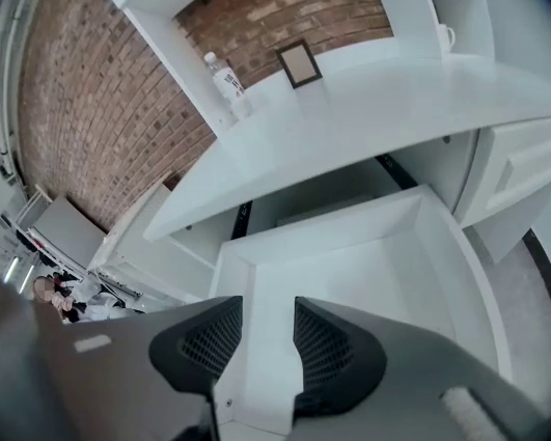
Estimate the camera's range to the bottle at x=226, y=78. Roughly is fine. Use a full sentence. The bottle at x=226, y=78 is at a depth of 33 cm.
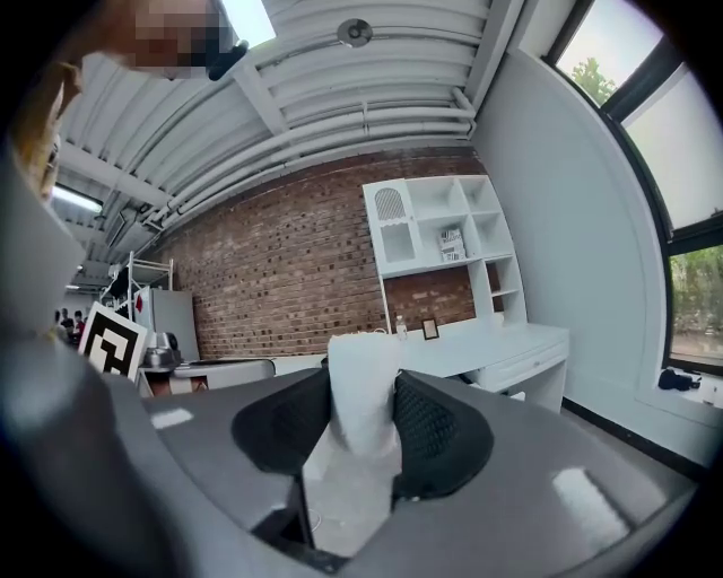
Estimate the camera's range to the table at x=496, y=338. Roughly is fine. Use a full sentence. The table at x=496, y=338 is at a depth of 83 cm.
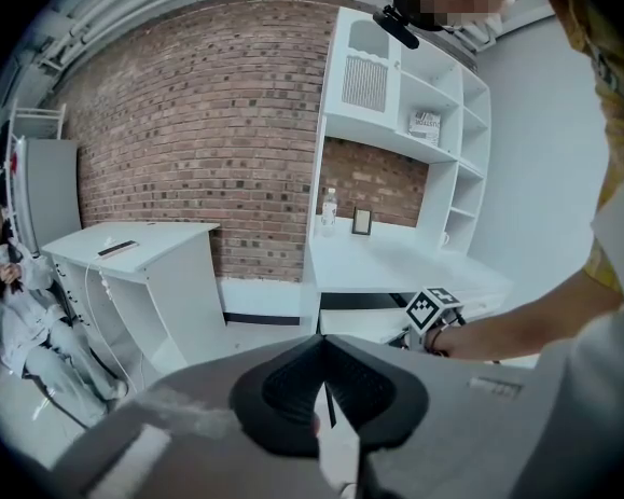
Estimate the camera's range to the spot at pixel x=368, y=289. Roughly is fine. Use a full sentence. The spot at pixel x=368, y=289 is at a depth of 37 cm.
